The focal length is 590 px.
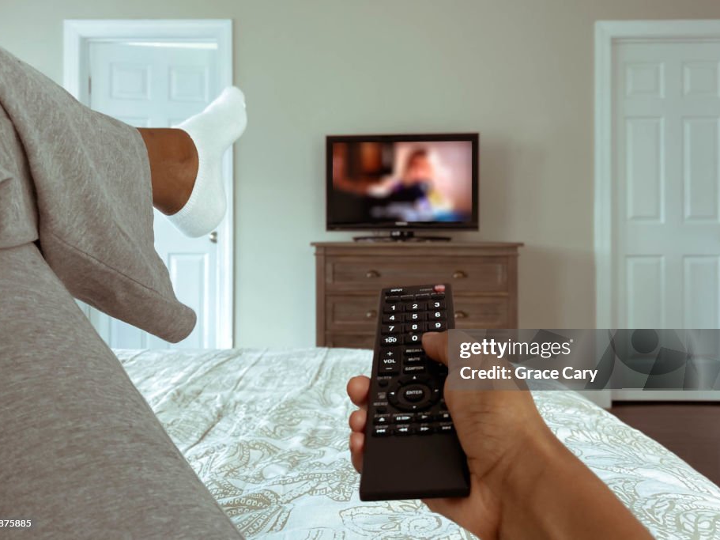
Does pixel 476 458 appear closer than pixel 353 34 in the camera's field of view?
Yes

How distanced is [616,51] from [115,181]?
3.18 meters

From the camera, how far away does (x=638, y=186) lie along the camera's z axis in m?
3.13

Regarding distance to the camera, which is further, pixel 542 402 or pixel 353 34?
pixel 353 34

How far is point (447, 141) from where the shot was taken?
2.95 meters

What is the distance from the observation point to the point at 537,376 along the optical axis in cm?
61

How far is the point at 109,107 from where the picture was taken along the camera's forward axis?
10.7 ft

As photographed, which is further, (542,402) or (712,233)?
(712,233)

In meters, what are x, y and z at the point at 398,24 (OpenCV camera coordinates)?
(0.21, -1.31, 3.13)

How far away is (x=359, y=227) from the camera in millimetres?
2989

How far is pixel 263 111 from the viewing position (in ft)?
10.4

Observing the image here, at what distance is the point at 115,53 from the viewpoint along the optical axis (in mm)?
3250

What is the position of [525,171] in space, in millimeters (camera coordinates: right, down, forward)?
(885, -526, 3121)

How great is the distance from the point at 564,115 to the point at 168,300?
2.93 metres

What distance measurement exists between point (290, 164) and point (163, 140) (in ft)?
7.97

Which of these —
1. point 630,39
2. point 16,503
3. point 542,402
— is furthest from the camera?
point 630,39

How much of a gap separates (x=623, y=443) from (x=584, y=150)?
2625mm

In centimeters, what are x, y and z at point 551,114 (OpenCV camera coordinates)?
(102, -83, 311)

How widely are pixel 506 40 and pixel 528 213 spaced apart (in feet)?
3.03

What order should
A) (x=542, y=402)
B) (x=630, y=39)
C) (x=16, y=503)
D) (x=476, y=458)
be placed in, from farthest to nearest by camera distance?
(x=630, y=39) > (x=542, y=402) > (x=476, y=458) > (x=16, y=503)

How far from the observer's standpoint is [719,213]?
10.2 ft

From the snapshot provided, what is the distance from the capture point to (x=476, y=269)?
2.70m

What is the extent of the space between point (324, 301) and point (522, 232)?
3.80 feet
